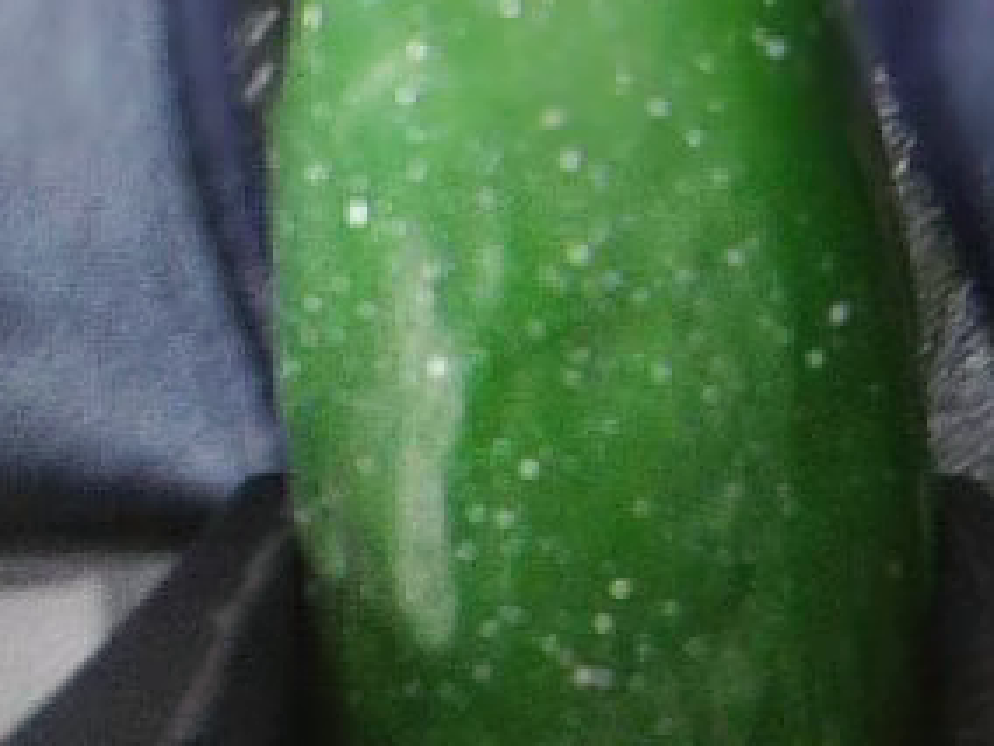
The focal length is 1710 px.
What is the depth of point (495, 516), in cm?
8.8
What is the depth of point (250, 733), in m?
0.089
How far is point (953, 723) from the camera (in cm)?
9.6
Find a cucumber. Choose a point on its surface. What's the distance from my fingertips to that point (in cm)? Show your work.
Where the fingertips would meet: pixel (606, 593), depth ≈ 12.1 cm
Cucumber: pixel (596, 348), depth ≈ 8.8 cm
Ahead = object depth − fingertip depth = 8.8 − 12.1 = -3.3 cm
Right of the fingertips ≈ 0.0 cm
Down from the fingertips ≈ -1.9 cm
Total distance = √(ahead² + right² + down²) = √((-3.3)² + 0.0² + (-1.9)²) = 3.8 cm
